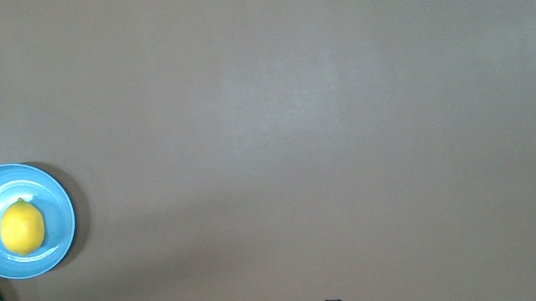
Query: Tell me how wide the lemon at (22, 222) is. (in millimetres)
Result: about 68 mm
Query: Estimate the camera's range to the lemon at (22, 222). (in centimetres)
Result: about 56.6 cm
